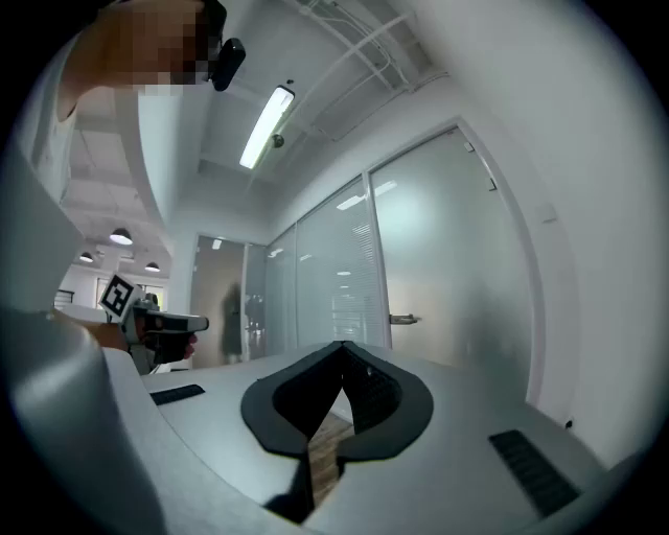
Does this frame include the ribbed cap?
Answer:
No.
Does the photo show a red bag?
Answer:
No.
What is the depth value of the surface at (202,299) (meters)?
Answer:
2.08 m.
What's the camera depth reading for the handle at (405,320) (meters)?
Answer:
0.98 m.
